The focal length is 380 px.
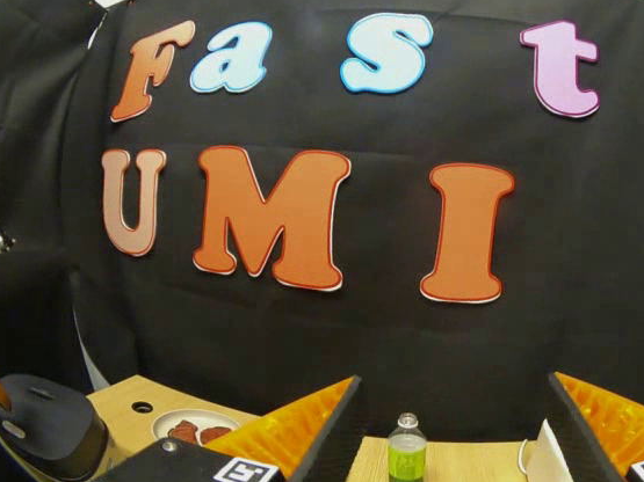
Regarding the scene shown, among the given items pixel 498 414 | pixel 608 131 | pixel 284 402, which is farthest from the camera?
pixel 284 402

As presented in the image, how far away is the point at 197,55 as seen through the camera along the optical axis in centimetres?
81.6

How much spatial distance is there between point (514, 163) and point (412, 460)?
653mm

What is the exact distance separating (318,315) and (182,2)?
1046mm

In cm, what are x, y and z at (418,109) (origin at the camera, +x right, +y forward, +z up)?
(18.3, 69.5, 30.5)

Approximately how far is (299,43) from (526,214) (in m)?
0.67

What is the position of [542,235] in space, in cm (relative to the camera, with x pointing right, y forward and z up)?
(43.1, 64.0, 0.7)

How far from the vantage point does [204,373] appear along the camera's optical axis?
34.89 inches

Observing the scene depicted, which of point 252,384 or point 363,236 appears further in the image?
point 252,384

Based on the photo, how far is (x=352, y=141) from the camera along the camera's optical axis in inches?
28.70

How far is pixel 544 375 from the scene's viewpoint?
2.119 feet

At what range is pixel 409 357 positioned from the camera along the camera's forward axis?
73.1 cm

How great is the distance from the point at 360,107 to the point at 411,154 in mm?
159

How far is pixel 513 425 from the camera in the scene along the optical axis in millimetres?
669

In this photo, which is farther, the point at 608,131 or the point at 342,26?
the point at 342,26

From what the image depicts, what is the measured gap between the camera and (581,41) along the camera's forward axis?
59.0 cm

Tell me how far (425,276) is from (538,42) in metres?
0.66

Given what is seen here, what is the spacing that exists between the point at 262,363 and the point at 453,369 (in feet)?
1.42

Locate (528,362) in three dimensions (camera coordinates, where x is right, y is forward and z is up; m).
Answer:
(0.410, 0.657, -0.304)

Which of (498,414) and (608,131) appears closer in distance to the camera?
(608,131)

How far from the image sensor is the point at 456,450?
0.64 m

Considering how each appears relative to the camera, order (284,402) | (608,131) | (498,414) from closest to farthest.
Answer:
(608,131), (498,414), (284,402)

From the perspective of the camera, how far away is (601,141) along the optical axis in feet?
1.94
